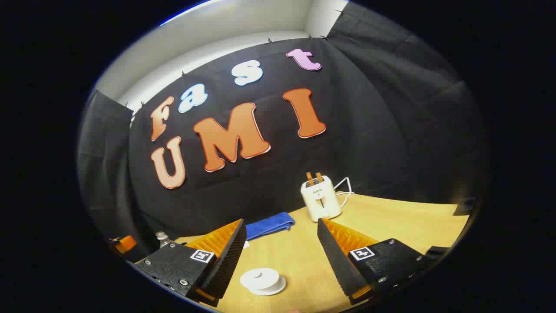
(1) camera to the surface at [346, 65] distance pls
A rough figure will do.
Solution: 25 in.
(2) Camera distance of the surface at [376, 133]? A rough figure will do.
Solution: 26 in.
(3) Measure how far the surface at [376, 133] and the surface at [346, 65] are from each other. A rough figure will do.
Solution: 22 in.
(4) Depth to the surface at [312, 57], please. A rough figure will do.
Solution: 28 in.
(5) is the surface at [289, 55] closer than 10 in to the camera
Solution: No.
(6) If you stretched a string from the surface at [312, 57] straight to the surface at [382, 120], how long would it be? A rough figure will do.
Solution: 27 in.
